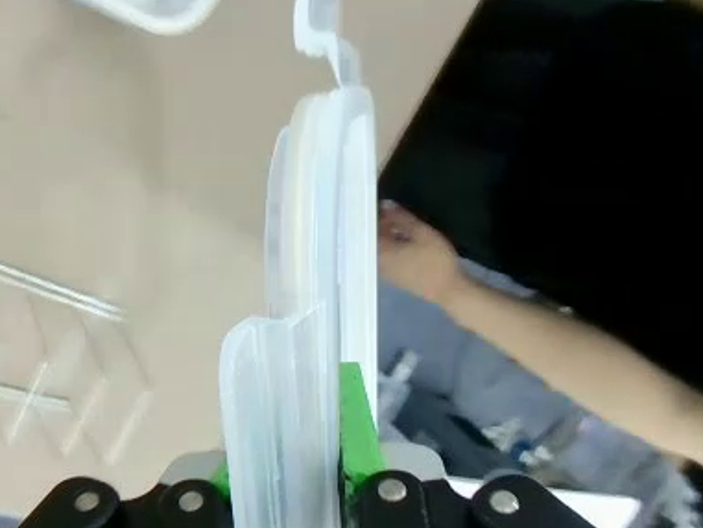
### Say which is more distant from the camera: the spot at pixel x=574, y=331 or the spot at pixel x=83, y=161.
The spot at pixel x=574, y=331

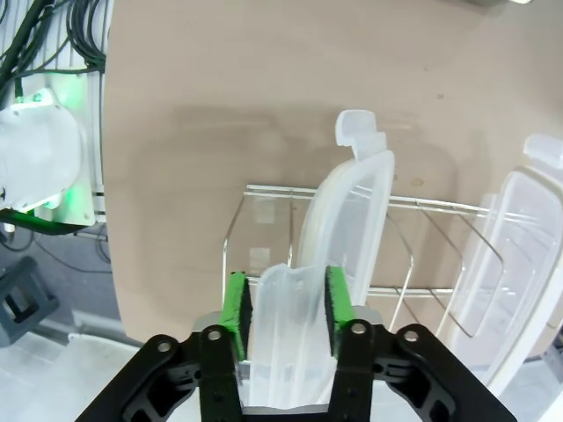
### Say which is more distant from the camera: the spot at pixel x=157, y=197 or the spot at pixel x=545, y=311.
The spot at pixel x=157, y=197

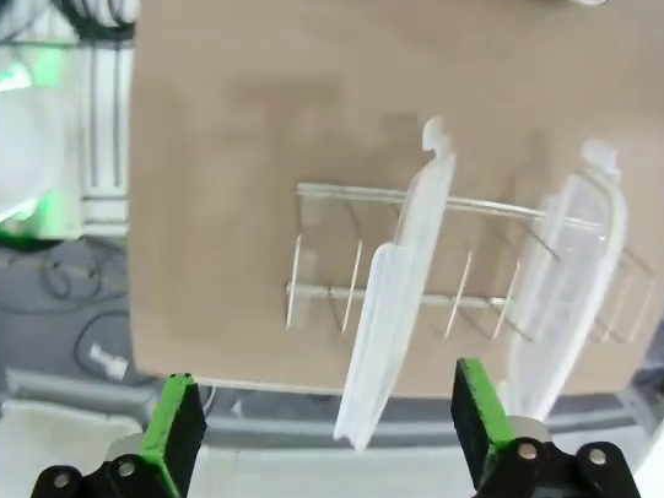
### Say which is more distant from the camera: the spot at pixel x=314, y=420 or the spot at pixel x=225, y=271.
The spot at pixel x=314, y=420

